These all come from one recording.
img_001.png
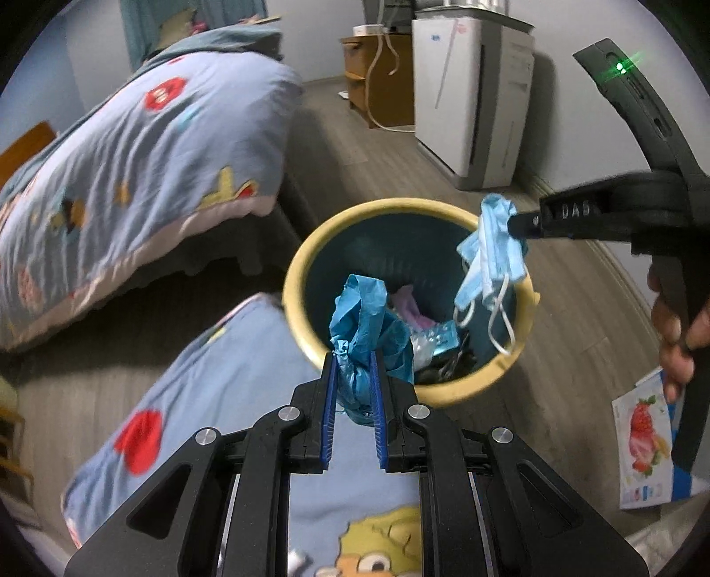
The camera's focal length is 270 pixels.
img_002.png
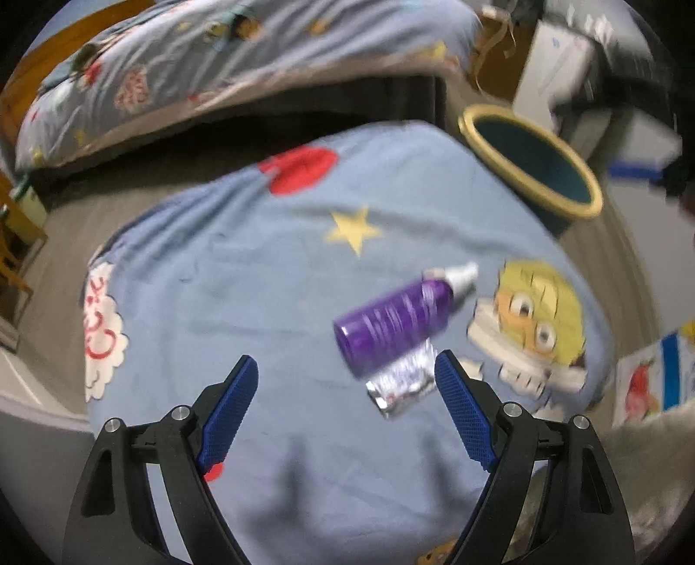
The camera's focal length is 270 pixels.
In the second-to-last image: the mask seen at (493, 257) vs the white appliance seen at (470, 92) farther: the white appliance
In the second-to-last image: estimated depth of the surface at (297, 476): 19.2 cm
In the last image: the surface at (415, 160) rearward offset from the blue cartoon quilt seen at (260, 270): 7.0 cm
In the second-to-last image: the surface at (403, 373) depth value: 12.8 cm
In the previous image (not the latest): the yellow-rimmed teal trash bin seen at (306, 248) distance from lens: 30.7 cm
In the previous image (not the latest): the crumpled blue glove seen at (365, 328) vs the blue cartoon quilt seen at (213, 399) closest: the crumpled blue glove
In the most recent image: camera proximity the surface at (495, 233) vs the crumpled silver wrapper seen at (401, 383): the crumpled silver wrapper seen at (401, 383)
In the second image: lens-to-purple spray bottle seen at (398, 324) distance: 17.5 cm
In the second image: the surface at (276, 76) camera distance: 38.8 cm
